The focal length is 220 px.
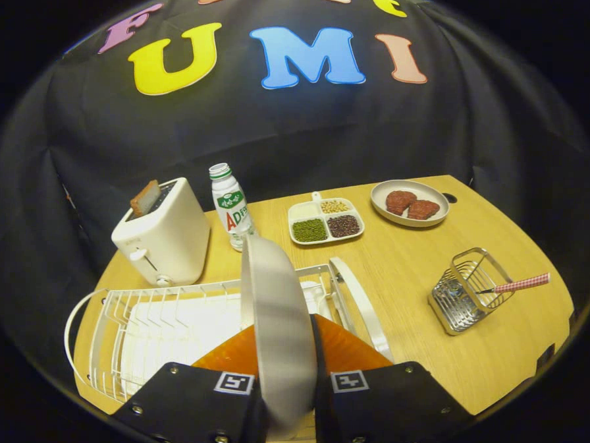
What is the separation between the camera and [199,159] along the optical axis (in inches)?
23.37

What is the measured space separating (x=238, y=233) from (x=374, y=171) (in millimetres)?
583

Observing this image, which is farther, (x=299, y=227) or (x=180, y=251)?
(x=299, y=227)

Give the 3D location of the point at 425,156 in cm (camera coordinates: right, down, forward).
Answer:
(54.0, -31.9, 74.6)

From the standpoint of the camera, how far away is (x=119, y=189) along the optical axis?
0.563 metres

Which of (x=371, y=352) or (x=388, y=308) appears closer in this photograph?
(x=371, y=352)

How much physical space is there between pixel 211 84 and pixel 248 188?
41.6 centimetres

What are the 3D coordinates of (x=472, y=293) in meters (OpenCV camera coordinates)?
(0.200, 0.088, 0.167)

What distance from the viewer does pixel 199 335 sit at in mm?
270

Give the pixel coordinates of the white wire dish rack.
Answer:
[157,324]

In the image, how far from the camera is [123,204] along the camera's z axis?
0.597 meters

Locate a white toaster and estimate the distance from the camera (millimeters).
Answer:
[164,235], 300 millimeters

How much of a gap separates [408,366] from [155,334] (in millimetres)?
394

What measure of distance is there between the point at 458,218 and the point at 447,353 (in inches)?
14.33

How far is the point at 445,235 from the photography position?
37.4 cm

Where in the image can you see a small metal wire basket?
[470, 294]

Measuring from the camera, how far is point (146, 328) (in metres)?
0.280

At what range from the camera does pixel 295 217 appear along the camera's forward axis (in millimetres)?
506

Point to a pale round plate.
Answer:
(276, 324)

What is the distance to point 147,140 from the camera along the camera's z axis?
507 millimetres

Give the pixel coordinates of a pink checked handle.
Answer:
(516,284)

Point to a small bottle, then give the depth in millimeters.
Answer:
[231, 208], 371 millimeters

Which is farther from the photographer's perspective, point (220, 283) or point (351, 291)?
point (220, 283)
